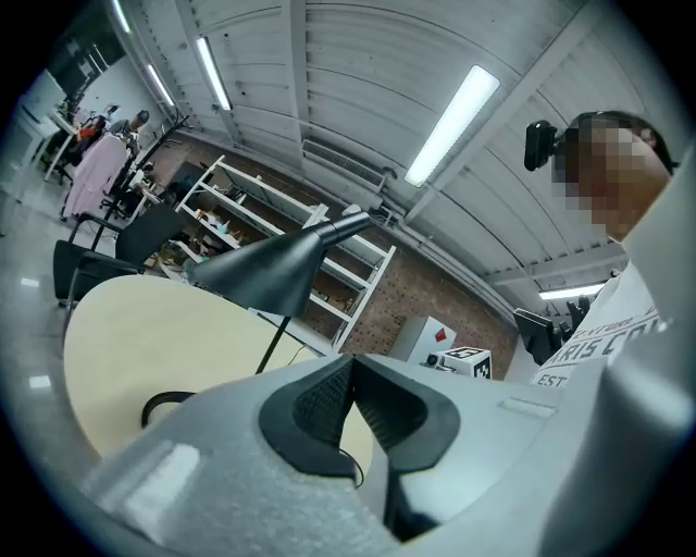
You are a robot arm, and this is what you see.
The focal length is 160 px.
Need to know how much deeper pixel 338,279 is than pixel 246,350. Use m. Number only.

1.75

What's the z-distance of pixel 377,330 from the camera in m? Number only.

2.25

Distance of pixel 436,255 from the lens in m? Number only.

2.27

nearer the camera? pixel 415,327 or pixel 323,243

pixel 323,243

